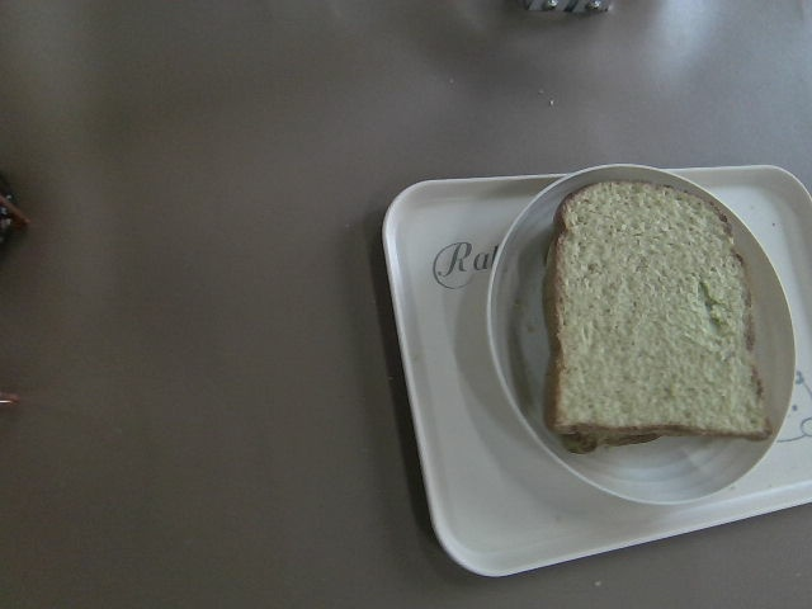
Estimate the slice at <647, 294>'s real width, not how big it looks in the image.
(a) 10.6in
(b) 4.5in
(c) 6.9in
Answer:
(b) 4.5in
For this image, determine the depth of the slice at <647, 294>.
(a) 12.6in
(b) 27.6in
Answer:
(a) 12.6in
